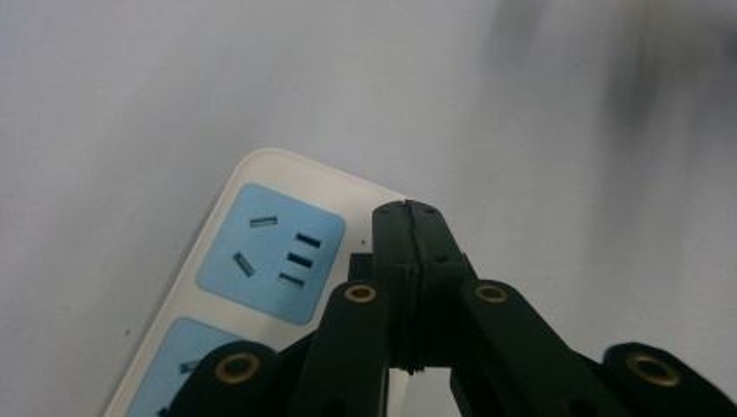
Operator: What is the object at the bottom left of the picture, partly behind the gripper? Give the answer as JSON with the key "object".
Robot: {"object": "power strip"}
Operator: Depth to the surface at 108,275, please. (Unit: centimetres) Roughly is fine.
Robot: 13
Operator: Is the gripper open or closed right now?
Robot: The gripper is closed.
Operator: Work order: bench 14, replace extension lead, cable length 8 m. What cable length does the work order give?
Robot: The work order gives a cable length of 8 m.
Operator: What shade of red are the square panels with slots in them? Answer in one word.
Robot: Blue
